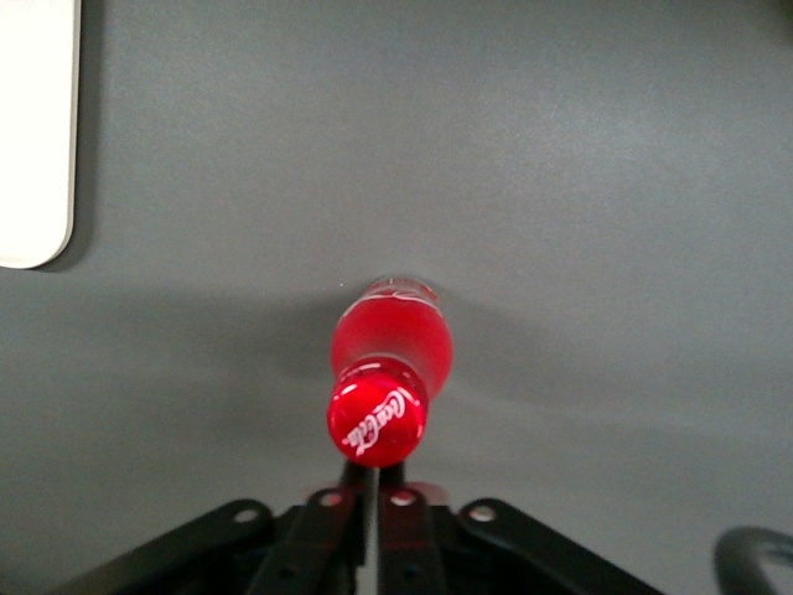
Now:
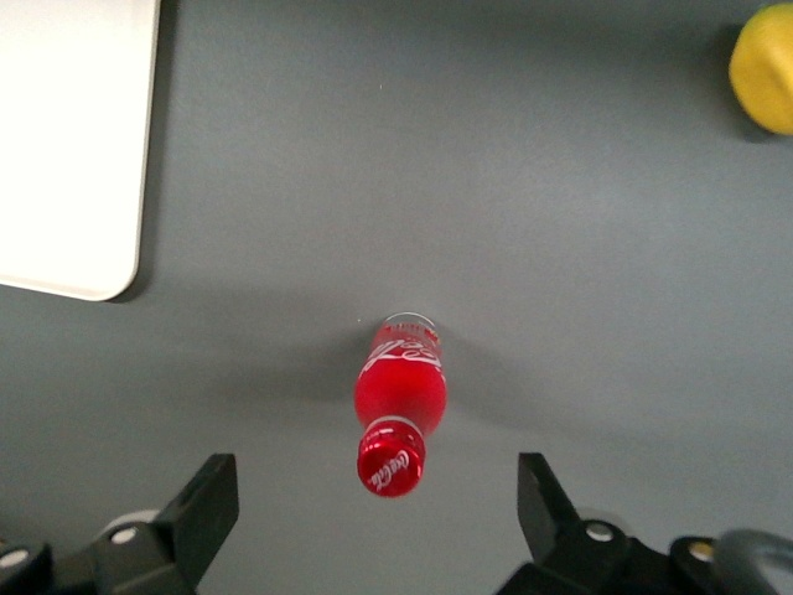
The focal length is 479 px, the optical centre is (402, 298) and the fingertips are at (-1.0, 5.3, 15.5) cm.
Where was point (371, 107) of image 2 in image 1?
[348, 22]
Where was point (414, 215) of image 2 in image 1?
[404, 154]
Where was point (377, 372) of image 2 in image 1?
[360, 311]
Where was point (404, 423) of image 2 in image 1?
[397, 360]
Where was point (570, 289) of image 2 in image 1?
[594, 240]
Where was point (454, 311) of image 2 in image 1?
[456, 270]
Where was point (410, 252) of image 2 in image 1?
[401, 200]
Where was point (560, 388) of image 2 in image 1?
[586, 360]
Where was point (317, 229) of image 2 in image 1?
[288, 175]
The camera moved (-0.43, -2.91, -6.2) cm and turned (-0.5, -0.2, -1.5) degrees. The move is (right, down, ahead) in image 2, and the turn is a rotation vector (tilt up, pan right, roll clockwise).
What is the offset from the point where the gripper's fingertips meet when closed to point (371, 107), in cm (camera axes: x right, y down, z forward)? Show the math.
In image 1: (348, 22)
Lens distortion: small
Corrected for the turn = (348, 22) rotated by (0.5, 0.2, 1.5) degrees = (357, 15)
Parallax in y = 15 - 107 = -92 px
Pixels from centre = 15 - 298 = -283 px
Depth = (focal length × move down - pixels from centre × move ahead) / parallax = (479 × (-2.91) - (-283) × (-6.2)) / (-92) = (-1393.89 - 1754.6) / (-92) = -3148.49 / (-92) = 34.2 cm
Right of the camera = (x - centre x) × depth / focal length = (371 - 402) × 34.2 / 479 = -2.2 cm
Down from the camera = (y - centre y) × depth / focal length = (107 - 298) × 34.2 / 479 = -13.6 cm
Offset = (right, down, depth) - fingertips = (-2.2, -13.6, 34.2) - (-1.0, 5.3, 15.5) = (-1.2, -18.9, 18.7) cm
Is that point where the fingertips would close? no
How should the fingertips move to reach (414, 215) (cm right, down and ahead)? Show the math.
In image 1: (404, 154)
Lens distortion: small
Corrected for the turn = (404, 154) rotated by (0.5, 0.2, 1.5) degrees = (410, 150)
Parallax in y = 150 - 215 = -65 px
Pixels from centre = 150 - 298 = -148 px
Depth = (focal length × move down - pixels from centre × move ahead) / parallax = (479 × (-2.91) - (-148) × (-6.2)) / (-65) = (-1393.89 - 917.6) / (-65) = -2311.49 / (-65) = 35.6 cm
Right of the camera = (x - centre x) × depth / focal length = (414 - 402) × 35.6 / 479 = 0.9 cm
Down from the camera = (y - centre y) × depth / focal length = (215 - 298) × 35.6 / 479 = -6.2 cm
Offset = (right, down, depth) - fingertips = (0.9, -6.2, 35.6) - (-1.0, 5.3, 15.5) = (1.9, -11.5, 20.1) cm
Is that point where the fingertips would close? no
